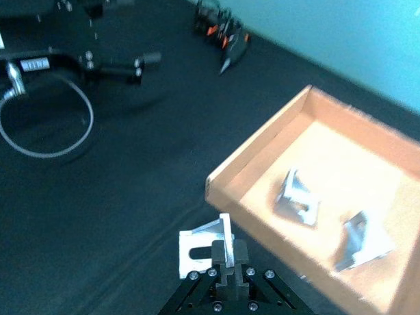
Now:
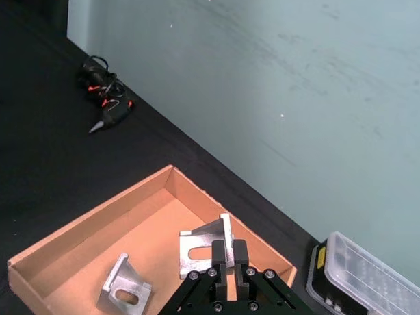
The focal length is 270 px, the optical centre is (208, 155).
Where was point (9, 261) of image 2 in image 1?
[208, 177]
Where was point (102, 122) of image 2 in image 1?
[229, 61]
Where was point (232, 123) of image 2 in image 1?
[347, 38]
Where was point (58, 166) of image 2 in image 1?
[205, 107]
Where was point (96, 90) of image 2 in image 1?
[215, 31]
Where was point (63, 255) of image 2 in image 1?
[235, 175]
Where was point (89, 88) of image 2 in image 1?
[209, 32]
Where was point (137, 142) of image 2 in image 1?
[263, 74]
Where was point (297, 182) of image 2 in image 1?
out of view
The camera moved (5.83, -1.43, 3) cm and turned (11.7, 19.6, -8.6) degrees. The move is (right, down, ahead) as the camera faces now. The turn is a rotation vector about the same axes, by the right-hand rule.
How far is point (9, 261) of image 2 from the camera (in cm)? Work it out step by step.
Match in image 1: (208, 177)
Lens distortion: small
With the camera's turn undone = (208, 177) rotated by (-11.7, -19.6, 8.6) degrees = (102, 230)
Disparity in x = 102 - 9 = 93 px
Pixels from centre = 102 - 208 = -106 px
Depth = (focal length × move right - pixels from centre × move ahead) / disparity = (270 × 5.83 - (-106) × 3) / 93 = (1574.1 - (-318)) / 93 = 1892.1 / 93 = 20.3 cm
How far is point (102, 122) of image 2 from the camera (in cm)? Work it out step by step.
Match in image 1: (229, 61)
Lens distortion: small
With the camera's turn undone = (229, 61) rotated by (-11.7, -19.6, 8.6) degrees = (146, 115)
Disparity in x = 146 - 102 = 44 px
Pixels from centre = 146 - 208 = -62 px
Depth = (focal length × move right - pixels from centre × move ahead) / disparity = (270 × 5.83 - (-62) × 3) / 44 = (1574.1 - (-186)) / 44 = 1760.1 / 44 = 40.0 cm
